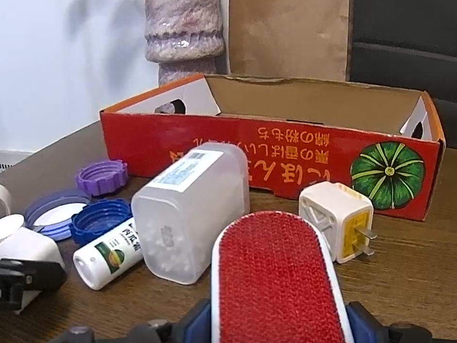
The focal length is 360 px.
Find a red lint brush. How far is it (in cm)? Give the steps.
Pixel: (279, 309)
Opposite edges: (211, 311), (346, 309)
Size in the image = √((346 − 211)² + (311 − 309)²) = 135 px
Physical size ≈ 4.7 cm
Depth = focal length × physical size ÷ size in the image = 360 × 4.7 ÷ 135 = 12.5 cm
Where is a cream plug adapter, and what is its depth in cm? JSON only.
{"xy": [335, 219], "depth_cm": 22.2}
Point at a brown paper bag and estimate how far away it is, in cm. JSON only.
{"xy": [289, 12], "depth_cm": 47.5}
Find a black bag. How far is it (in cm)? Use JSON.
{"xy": [444, 42], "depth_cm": 39.5}
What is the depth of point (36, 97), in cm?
79.1
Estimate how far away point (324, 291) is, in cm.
13.0
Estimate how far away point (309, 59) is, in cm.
49.3
